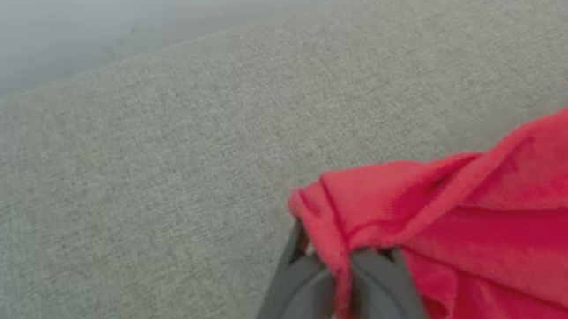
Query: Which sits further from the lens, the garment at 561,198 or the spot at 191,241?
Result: spot at 191,241
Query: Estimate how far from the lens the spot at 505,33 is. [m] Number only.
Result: 0.233
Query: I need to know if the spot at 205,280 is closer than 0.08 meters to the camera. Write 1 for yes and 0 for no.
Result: 0
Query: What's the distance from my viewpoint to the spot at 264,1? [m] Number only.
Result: 0.395
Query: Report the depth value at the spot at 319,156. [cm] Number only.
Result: 18.7
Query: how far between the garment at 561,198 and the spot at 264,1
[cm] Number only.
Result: 32.2
